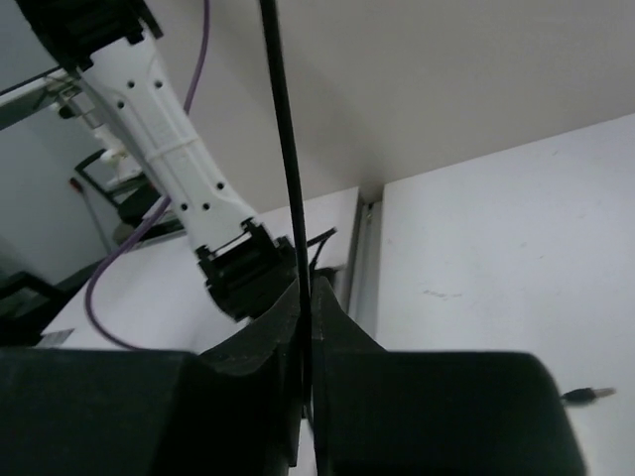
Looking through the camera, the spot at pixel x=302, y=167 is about 63.4 cm away.
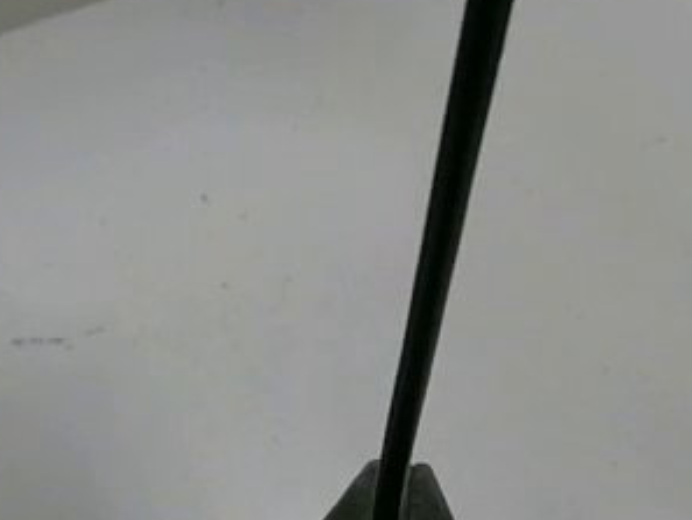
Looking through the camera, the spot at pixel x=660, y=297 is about 39.0 cm away.
